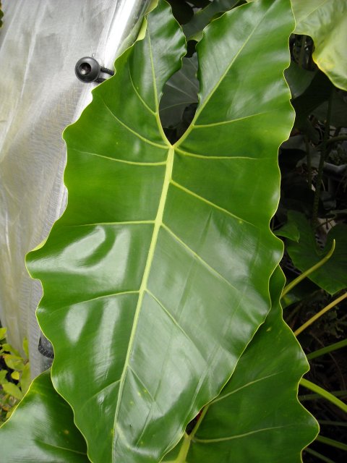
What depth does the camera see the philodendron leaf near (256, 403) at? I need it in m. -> About 0.808 metres
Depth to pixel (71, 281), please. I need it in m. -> About 0.772 metres
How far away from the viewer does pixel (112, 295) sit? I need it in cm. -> About 77.8 centimetres
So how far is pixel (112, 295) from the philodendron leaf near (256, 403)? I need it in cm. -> About 22.4 centimetres
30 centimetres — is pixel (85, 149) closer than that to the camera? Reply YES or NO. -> NO
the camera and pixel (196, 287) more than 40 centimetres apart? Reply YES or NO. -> YES
